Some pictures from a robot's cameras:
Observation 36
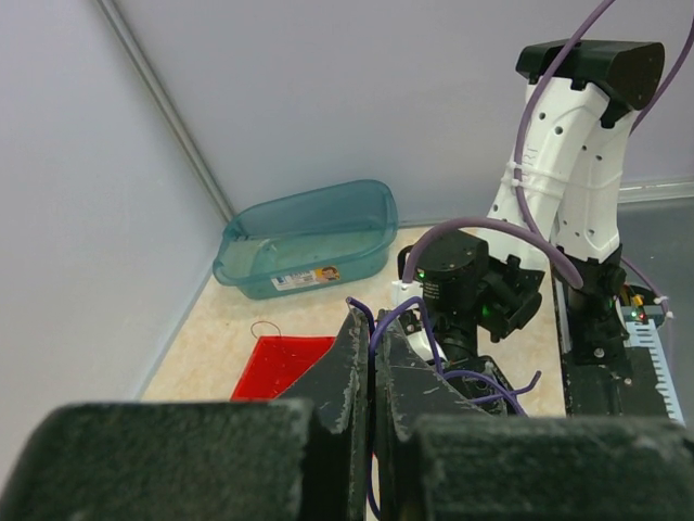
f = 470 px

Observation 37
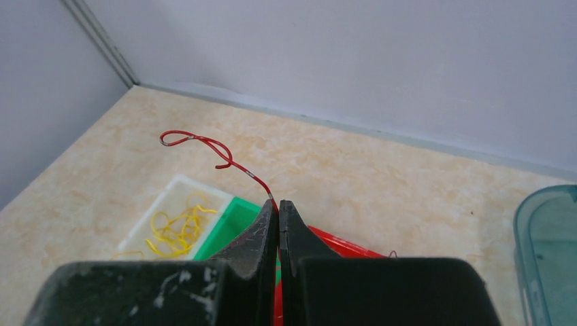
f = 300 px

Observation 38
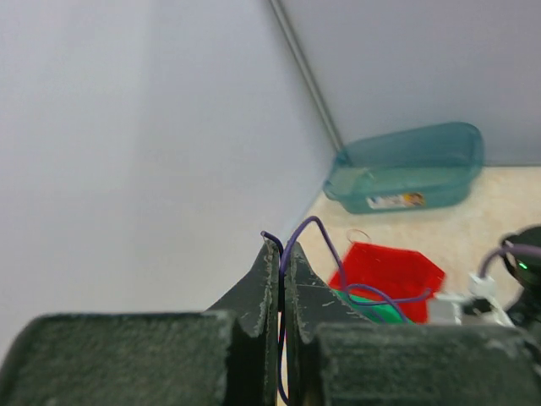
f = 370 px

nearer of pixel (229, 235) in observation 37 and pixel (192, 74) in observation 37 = pixel (229, 235) in observation 37
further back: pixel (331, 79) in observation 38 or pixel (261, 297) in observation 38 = pixel (331, 79) in observation 38
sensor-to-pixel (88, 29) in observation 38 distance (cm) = 63.8
